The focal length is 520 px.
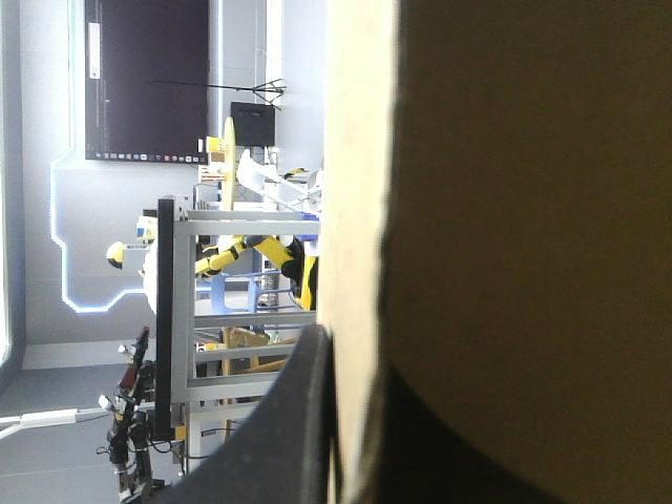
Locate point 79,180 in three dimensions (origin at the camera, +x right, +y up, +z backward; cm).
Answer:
(-280.1, 51.2, -580.3)

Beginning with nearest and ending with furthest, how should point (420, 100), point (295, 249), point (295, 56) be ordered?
point (420, 100) < point (295, 249) < point (295, 56)

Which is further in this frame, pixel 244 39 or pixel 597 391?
pixel 244 39

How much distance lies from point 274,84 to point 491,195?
19.594 ft

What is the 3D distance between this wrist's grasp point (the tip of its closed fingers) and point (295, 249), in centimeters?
361.5

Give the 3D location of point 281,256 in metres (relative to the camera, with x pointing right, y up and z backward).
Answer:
(-0.356, -0.218, -3.682)

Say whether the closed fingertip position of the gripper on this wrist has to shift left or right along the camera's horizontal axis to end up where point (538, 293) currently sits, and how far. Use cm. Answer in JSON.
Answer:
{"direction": "right", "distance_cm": 3.5}

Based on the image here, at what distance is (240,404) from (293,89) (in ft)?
12.693

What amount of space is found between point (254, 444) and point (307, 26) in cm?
544.3

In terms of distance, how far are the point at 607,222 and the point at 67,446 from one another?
16.203ft

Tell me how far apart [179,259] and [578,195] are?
177.7 cm

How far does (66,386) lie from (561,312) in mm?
6013

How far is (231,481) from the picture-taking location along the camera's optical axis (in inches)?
2.47

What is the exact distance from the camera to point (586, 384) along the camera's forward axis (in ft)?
0.306

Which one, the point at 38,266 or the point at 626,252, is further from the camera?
the point at 38,266

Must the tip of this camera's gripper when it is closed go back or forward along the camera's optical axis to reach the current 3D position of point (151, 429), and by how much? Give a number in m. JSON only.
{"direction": "forward", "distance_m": 1.867}

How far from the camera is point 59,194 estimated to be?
577.8 centimetres

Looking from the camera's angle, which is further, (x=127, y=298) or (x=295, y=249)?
(x=127, y=298)

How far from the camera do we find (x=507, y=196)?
0.298ft

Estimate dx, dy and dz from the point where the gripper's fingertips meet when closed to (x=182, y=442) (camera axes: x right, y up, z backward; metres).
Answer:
(-0.621, -0.865, -2.046)

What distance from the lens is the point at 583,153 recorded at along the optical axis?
90 millimetres

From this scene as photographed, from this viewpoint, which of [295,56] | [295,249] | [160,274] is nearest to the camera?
[160,274]

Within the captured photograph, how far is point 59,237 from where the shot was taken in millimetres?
5852

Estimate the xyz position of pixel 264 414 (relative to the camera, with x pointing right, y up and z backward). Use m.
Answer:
(-0.010, -0.029, -0.080)

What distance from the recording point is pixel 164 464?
2.468 metres

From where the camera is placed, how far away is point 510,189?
3.57 inches

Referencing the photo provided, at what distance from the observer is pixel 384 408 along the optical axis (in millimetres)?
80
